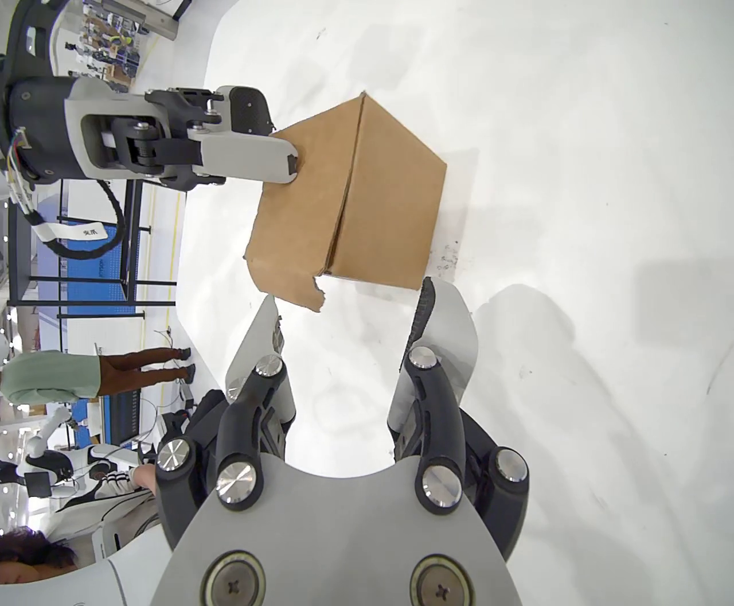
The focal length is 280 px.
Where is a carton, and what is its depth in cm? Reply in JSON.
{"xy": [368, 195], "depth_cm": 13.0}
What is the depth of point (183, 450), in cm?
7.1
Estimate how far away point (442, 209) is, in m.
0.170
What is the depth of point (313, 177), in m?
0.139
